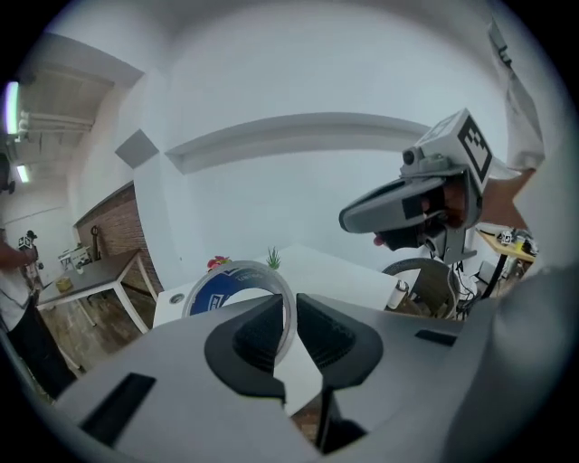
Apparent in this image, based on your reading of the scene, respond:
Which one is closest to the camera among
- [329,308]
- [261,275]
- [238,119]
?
[329,308]

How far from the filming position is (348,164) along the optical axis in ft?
2.454

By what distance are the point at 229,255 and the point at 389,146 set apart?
134.5 cm

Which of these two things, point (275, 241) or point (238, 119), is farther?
point (275, 241)

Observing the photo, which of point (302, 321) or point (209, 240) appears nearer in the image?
point (302, 321)

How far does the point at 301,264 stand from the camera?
64.6 centimetres

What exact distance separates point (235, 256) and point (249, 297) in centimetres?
57.1

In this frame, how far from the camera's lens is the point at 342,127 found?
689mm

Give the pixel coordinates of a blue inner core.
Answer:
(226, 288)

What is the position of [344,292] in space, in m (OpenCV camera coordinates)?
(0.191, 0.219, 0.434)

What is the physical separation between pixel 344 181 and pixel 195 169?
39.65 inches

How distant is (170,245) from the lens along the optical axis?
76.9cm

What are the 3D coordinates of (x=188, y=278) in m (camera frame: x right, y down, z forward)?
(-0.737, 0.351, 0.835)

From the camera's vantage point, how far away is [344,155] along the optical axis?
2.420 feet

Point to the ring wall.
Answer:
(292, 309)

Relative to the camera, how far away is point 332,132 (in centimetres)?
70.4

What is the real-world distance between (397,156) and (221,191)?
1.204 metres

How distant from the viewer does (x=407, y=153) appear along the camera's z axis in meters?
0.121

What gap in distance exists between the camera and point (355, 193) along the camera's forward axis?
0.787 metres
